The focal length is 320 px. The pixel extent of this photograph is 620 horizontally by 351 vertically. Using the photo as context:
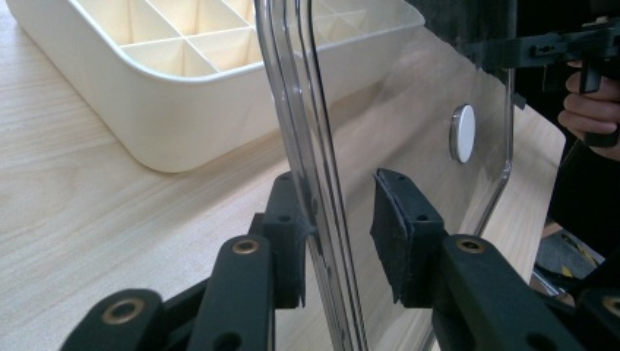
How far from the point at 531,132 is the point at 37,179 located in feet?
1.768

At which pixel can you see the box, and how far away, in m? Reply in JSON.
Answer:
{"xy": [148, 123], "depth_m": 0.155}

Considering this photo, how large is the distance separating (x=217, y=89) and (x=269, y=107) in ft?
0.195

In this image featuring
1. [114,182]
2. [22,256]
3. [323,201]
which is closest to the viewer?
[323,201]

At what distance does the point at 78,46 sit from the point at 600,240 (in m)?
1.839

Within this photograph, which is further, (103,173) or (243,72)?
(103,173)

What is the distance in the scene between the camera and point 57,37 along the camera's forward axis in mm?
175

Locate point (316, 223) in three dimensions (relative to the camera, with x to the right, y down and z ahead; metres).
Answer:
(0.002, 0.012, 0.083)

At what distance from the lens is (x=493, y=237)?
271 millimetres

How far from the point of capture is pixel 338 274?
8.7 centimetres

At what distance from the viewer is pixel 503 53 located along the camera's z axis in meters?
0.282

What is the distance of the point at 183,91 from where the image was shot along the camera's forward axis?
13.9cm

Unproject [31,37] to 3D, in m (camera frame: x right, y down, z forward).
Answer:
(-0.189, -0.094, 0.213)

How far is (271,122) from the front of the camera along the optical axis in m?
0.226

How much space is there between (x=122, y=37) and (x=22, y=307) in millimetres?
188

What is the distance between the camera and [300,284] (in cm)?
7.8

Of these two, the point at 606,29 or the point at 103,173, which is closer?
the point at 103,173

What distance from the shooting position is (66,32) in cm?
16.2
